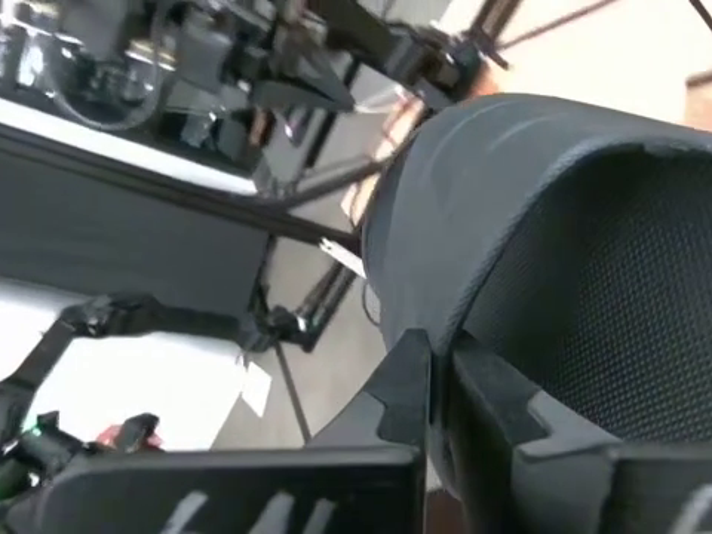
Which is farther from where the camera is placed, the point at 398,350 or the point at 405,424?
the point at 398,350

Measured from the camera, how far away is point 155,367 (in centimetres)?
305.5

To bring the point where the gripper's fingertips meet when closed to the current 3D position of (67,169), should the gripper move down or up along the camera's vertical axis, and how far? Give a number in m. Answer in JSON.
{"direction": "up", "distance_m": 0.155}

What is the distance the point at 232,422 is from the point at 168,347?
648 millimetres

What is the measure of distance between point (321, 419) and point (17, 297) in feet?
5.989

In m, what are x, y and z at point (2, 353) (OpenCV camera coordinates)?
(-1.926, 0.475, 2.762)

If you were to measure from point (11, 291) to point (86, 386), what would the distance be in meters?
0.658

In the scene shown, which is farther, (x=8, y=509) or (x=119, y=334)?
(x=119, y=334)

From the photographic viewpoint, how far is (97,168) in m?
0.712

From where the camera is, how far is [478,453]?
0.073m

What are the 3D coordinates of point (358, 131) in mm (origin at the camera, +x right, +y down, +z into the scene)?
(7, -308, 1099)

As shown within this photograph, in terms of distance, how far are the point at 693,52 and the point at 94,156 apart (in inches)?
30.82

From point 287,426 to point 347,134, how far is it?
6.378 feet

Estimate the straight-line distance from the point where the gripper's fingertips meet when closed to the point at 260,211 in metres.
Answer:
0.756

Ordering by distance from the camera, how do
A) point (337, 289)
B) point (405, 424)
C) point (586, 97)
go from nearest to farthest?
point (405, 424), point (586, 97), point (337, 289)

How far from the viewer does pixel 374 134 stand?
1036 millimetres

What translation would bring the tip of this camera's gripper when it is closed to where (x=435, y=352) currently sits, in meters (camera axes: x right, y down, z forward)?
(-0.003, -0.002, -0.013)

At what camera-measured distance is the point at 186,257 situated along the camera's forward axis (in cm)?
311.3

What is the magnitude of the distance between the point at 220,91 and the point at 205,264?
284.4 cm

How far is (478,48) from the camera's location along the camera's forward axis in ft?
2.626

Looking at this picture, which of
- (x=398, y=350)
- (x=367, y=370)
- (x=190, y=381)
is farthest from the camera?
(x=190, y=381)

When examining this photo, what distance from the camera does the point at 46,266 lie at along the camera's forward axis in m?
2.799

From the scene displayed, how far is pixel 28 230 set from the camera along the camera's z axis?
2763mm

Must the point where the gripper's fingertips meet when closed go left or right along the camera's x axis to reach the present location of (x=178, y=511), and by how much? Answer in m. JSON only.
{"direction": "left", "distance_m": 0.032}

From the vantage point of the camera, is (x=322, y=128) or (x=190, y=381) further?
(x=190, y=381)

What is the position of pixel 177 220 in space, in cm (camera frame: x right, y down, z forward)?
(-110.2, -29.0, 308.1)

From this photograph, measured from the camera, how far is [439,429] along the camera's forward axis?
0.096 meters
